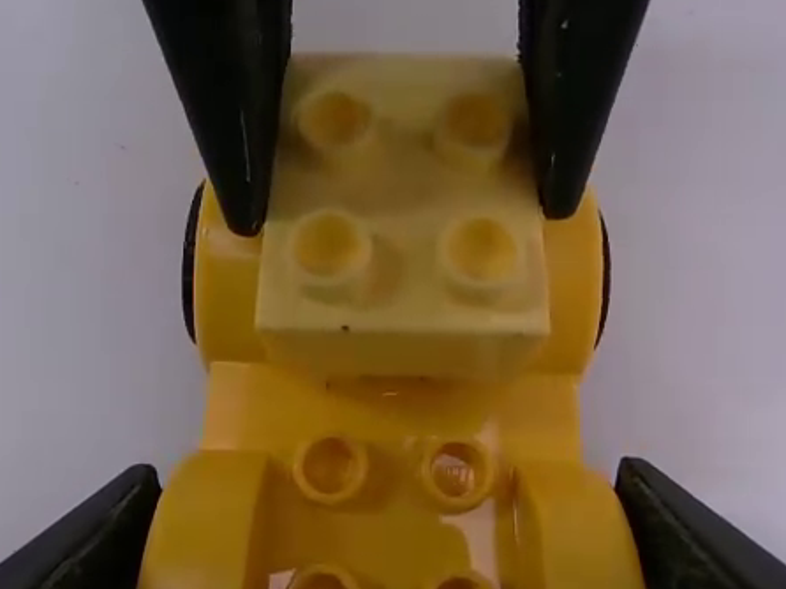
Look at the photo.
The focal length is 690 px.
To point the jaws dead-on at the block at pixel column 404, row 267, how much should they move horizontally and vertically in the tool frame? (in cm) Just the number. Positive means left and down.
=> [-0.2, -3.6]
